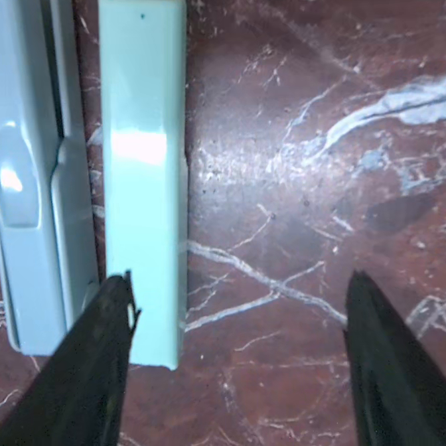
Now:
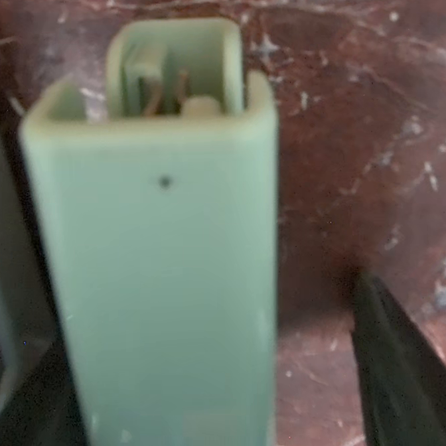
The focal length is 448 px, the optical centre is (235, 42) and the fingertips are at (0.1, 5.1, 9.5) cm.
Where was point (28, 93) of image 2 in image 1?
[89, 15]
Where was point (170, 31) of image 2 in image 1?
out of view
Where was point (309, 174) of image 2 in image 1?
[217, 70]
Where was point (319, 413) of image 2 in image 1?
[218, 221]
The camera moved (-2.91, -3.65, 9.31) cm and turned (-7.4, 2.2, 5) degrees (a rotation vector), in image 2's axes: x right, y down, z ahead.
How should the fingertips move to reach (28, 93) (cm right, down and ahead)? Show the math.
Same point in image 1: (89, 15)
Lens distortion: small
With the camera's turn undone = (89, 15) rotated by (7.4, -2.2, -5) degrees = (63, -30)
Shift in y = -30 − 93 = -123 px
Pixels from centre = -30 − 42 = -72 px
Depth = (focal length × move down − pixels from centre × move ahead) ÷ shift = (448 × (-3.65) − (-72) × 9.31) ÷ (-123) = (-1635.2 − (-670.32)) ÷ (-123) = -964.88 ÷ (-123) = 7.8 cm
Right of the camera = (x − centre x) × depth ÷ focal length = (28 − 235) × 7.8 ÷ 448 = -3.6 cm
Down from the camera = (y − centre y) × depth ÷ focal length = (93 − 42) × 7.8 ÷ 448 = 0.9 cm
Offset = (right, down, depth) − fingertips = (-3.6, 0.9, 7.8) − (0.1, 5.1, 9.5) = (-3.7, -4.2, -1.7) cm
Would closing now pinch that exact spot? no
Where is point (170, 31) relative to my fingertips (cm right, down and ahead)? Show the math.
Same point in image 1: out of view, so can't triangulate
Depth ≈ 7.6 cm
Right of the camera = (x − centre x) × depth ÷ focal length = (170 − 235) × 7.6 ÷ 448 = -1.1 cm
Down from the camera = (y − centre y) × depth ÷ focal length = (31 − 42) × 7.6 ÷ 448 = -0.2 cm
Offset = (right, down, depth) − fingertips = (-1.1, -0.2, 7.6) − (0.1, 5.1, 9.5) = (-1.2, -5.3, -1.9) cm
Would closing now pinch that exact spot? no
